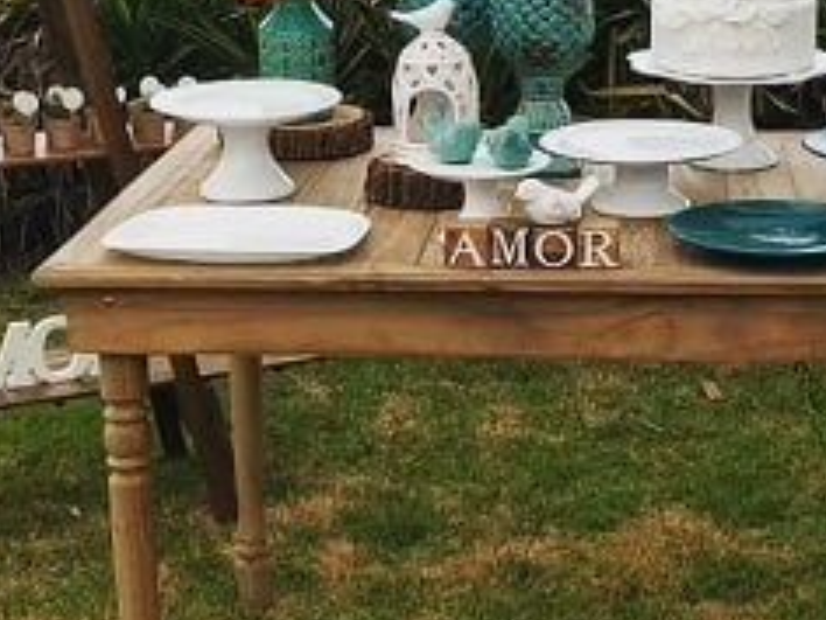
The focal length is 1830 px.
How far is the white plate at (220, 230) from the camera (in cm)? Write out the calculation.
Opposite edges: (104, 235), (368, 233)
Real size: about 38.4 cm
Apparent size = sqrt((368 - 104)^2 + (235 - 233)^2) = 264 px
Distance from the camera = focal length * real size / apparent size = 1830 * 38.4 / 264 = 266.2 cm
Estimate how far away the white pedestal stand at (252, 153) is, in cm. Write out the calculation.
Opposite edges: (150, 102), (340, 102)
Real size: about 30.1 cm
Apparent size = 340 - 150 = 190 px
Distance from the camera = focal length * real size / apparent size = 1830 * 30.1 / 190 = 289.9 cm
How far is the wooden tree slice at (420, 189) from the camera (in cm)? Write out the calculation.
Opposite edges: (366, 178), (462, 204)
Real size: about 15.6 cm
Apparent size = sqrt((462 - 366)^2 + (204 - 178)^2) = 99 px
Distance from the camera = focal length * real size / apparent size = 1830 * 15.6 / 99 = 288.4 cm
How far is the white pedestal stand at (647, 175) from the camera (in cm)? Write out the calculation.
Opposite edges: (538, 145), (744, 145)
Real size: about 31.8 cm
Apparent size = 744 - 538 = 206 px
Distance from the camera = focal length * real size / apparent size = 1830 * 31.8 / 206 = 282.5 cm
